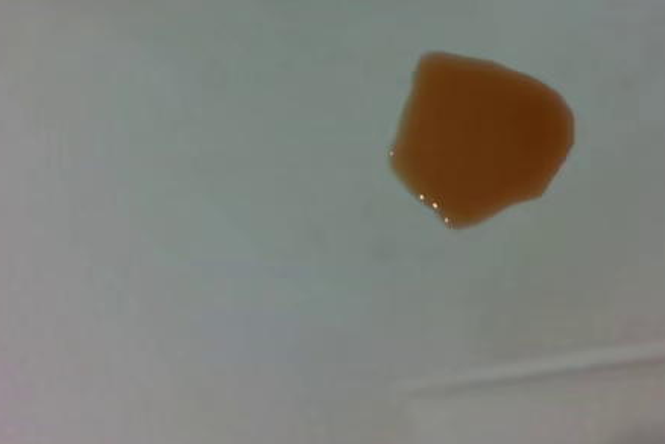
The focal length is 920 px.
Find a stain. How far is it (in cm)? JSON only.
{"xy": [485, 137], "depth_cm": 24.3}
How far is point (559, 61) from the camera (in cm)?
25.3
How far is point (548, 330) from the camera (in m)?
0.224
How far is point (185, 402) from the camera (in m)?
0.215
